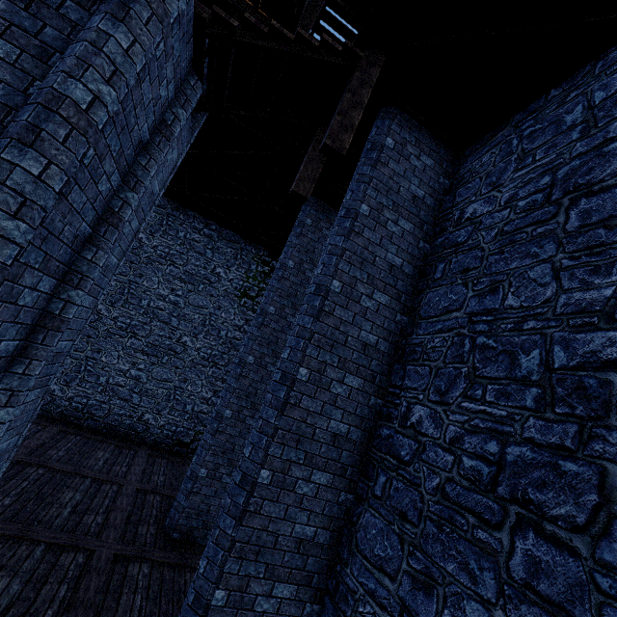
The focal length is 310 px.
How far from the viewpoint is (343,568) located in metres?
4.34

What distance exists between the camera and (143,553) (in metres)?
6.43

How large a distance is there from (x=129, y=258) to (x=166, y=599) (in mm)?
11679

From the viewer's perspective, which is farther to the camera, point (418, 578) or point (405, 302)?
point (405, 302)

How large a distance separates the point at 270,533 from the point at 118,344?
11.2 meters

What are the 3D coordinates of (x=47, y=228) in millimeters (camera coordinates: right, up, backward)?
(-2475, 755, -2928)

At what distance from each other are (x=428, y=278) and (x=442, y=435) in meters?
2.71

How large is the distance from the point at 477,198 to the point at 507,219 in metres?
0.99

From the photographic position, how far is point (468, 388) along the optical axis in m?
3.80

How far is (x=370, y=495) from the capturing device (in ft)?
14.7

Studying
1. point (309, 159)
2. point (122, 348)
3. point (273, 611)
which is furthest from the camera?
point (122, 348)

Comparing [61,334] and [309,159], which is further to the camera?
[309,159]

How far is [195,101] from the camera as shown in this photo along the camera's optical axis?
4.79 metres

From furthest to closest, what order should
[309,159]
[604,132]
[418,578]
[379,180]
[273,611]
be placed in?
[309,159] > [379,180] > [273,611] > [604,132] > [418,578]

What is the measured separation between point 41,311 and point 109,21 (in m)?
3.04

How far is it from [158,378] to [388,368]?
1115 cm

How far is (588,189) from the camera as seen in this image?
3520 millimetres

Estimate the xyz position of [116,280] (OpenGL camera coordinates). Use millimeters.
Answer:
(-8012, 1185, -12852)

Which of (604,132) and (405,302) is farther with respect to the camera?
(405,302)

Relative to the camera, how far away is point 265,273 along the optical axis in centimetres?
1525

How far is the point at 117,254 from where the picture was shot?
5.11 m

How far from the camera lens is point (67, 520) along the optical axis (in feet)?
21.7

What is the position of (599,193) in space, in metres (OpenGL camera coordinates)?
(3.19, 1.27, -3.39)
